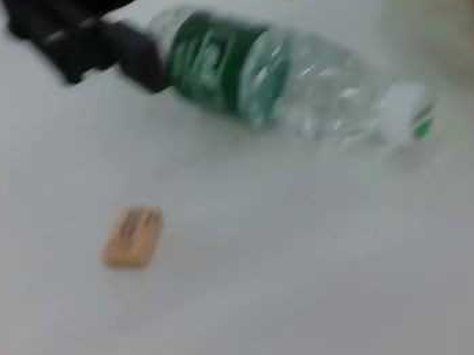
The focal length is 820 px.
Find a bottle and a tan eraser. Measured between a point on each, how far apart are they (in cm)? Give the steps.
Bottle: pixel (267, 75), depth ≈ 44.9 cm
Tan eraser: pixel (133, 239), depth ≈ 42.0 cm
Offset in the image plane ≈ 10.7 cm
Depth offset = 44.9 − 42.0 = 2.9 cm
Distance = √(offset in the image plane² + depth offset²) = √(10.7² + 2.9²) = 11.1 cm
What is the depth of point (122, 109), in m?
0.526
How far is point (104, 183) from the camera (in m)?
0.473
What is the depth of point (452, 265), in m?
0.381
